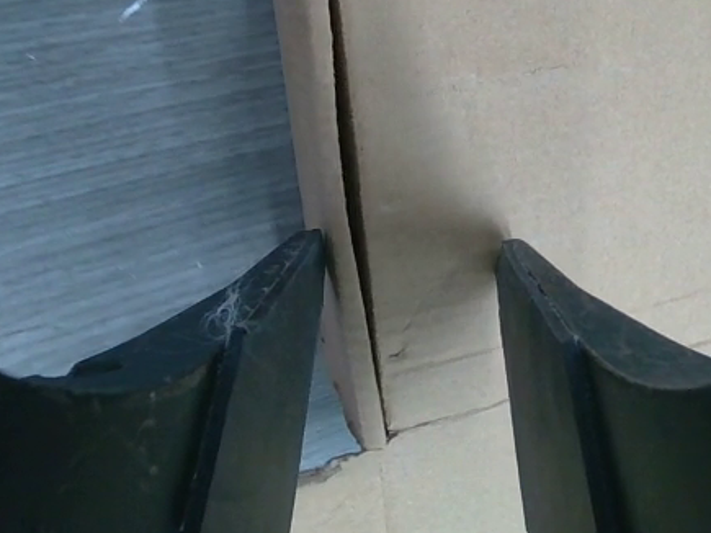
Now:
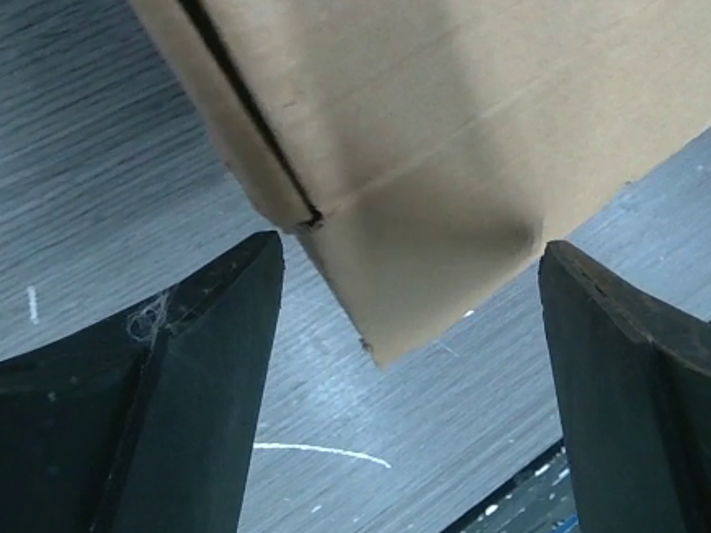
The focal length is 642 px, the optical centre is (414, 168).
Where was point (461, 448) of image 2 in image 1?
out of view
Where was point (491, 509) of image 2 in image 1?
out of view
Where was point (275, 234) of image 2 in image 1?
on the gripper
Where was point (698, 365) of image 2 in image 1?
on the gripper
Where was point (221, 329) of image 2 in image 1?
on the gripper
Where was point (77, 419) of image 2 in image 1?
on the gripper
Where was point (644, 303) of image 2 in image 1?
on the gripper
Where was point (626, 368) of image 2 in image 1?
on the gripper
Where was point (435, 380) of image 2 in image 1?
out of view
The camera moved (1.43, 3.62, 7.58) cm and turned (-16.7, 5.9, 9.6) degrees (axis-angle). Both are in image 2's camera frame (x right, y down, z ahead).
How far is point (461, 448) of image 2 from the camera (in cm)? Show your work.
Same point in image 1: out of view, so can't triangulate
Estimated depth ≈ 26.7 cm
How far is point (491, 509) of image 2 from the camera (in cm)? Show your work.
Same point in image 1: out of view, so can't triangulate
Estimated depth ≈ 29.8 cm
